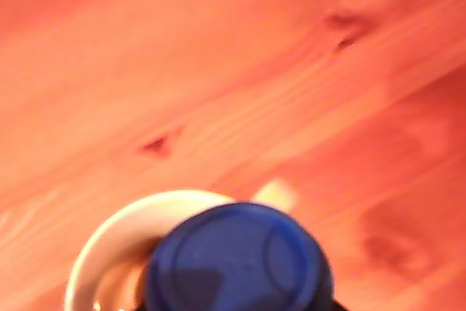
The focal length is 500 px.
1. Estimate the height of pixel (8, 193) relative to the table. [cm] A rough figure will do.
0 cm.
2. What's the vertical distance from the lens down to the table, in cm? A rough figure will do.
25 cm.
